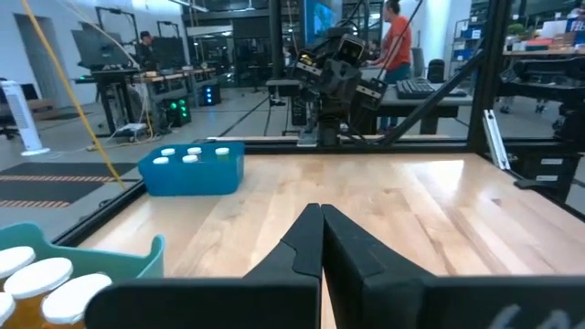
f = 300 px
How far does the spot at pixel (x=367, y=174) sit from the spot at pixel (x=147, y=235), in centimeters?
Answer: My estimate is 42.3 cm.
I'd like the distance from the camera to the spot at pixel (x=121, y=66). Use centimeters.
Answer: About 394.5 cm.
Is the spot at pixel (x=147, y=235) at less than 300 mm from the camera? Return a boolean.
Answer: false
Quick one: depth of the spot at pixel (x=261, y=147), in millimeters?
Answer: Close to 771 mm.
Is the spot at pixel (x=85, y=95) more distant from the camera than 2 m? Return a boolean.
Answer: true
